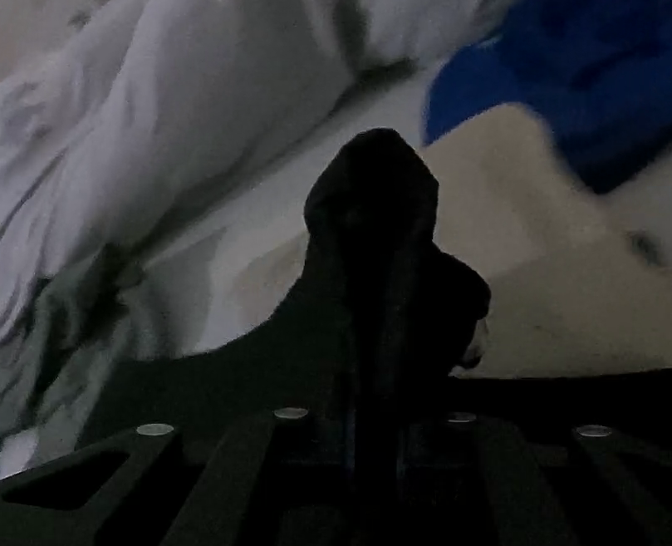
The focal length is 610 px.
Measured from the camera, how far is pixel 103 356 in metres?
0.585

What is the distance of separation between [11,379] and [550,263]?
572mm

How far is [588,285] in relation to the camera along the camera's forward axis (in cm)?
29.9

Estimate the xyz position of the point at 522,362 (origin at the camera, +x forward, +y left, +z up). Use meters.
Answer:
(0.292, -0.090, -0.044)

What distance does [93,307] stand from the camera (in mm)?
632

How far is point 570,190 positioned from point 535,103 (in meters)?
0.237

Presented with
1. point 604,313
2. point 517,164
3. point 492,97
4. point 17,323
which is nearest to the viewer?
point 604,313

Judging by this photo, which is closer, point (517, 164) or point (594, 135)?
point (517, 164)

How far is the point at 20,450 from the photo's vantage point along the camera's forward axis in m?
0.583

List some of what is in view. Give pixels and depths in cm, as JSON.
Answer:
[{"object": "crumpled pale grey duvet", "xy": [213, 55], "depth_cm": 67.4}, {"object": "bright blue garment", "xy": [587, 38], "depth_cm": 56.7}]

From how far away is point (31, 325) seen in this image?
0.619 m

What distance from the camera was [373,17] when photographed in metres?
0.716

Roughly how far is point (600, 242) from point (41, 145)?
833 millimetres

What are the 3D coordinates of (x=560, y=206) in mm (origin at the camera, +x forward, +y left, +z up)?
(343, -129, 38)

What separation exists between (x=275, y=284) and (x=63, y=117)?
619 millimetres

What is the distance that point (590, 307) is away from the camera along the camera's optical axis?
291 millimetres

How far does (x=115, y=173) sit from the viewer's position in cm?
68.5

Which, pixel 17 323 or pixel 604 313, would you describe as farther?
pixel 17 323
